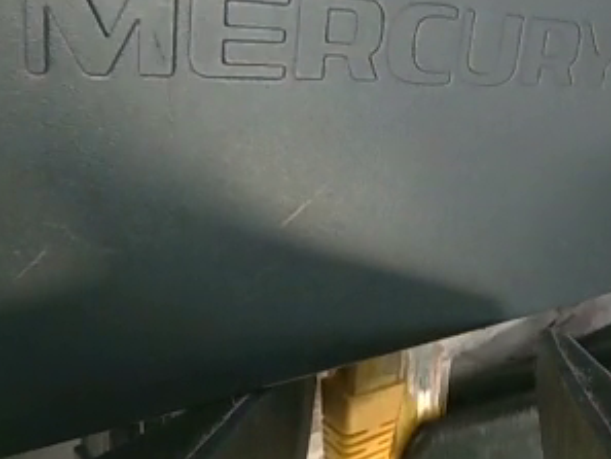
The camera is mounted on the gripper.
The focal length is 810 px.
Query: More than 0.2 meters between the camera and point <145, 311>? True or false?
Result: False
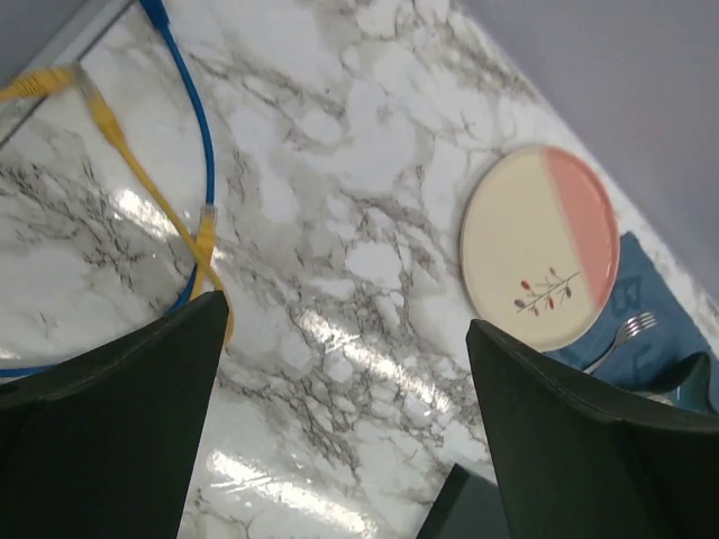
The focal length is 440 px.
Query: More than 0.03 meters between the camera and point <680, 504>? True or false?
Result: True
